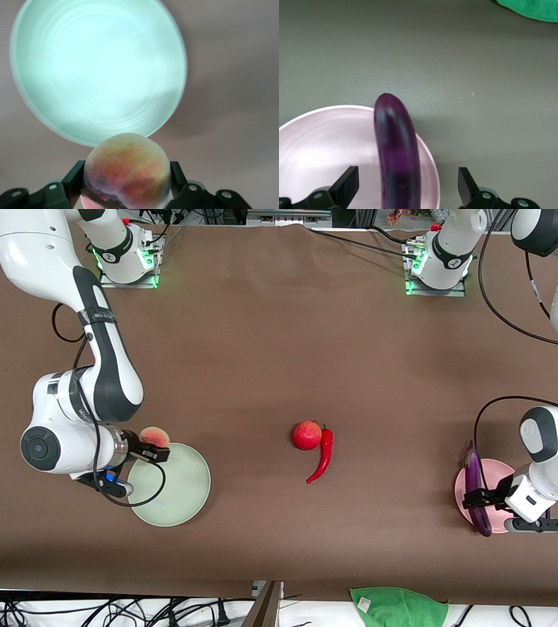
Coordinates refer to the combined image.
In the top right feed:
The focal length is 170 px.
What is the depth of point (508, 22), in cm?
24.8
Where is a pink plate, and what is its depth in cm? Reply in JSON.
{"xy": [322, 143], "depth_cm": 18.4}
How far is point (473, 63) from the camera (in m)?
0.235
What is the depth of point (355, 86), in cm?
20.3
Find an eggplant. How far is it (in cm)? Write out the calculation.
Pixel: (396, 156)
Endpoints: (378, 153), (418, 149)
Size in pixels = √((418 − 378)² + (153 − 149)²) = 40 px
Real size ≈ 3.7 cm
Depth = focal length × real size / size in pixels = 170 × 3.7 / 40 = 15.7 cm
